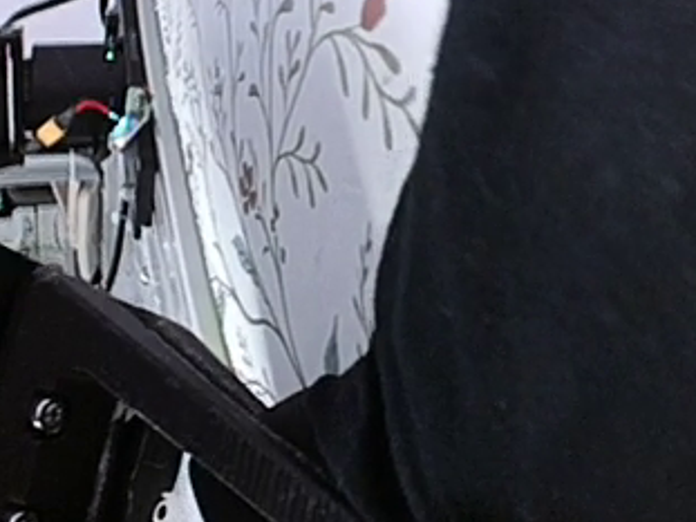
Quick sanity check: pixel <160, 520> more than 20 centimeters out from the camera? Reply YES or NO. NO
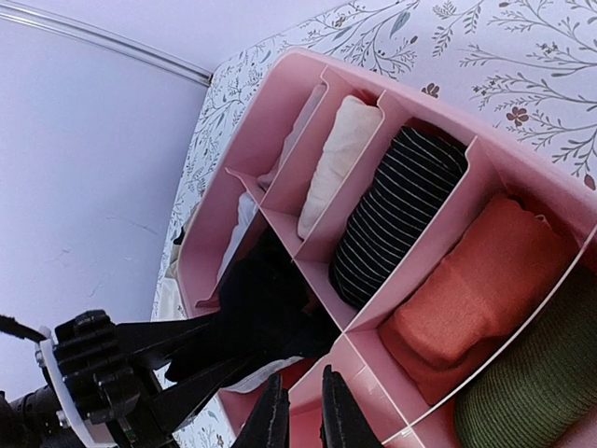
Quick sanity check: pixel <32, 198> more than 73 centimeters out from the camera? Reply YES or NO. NO
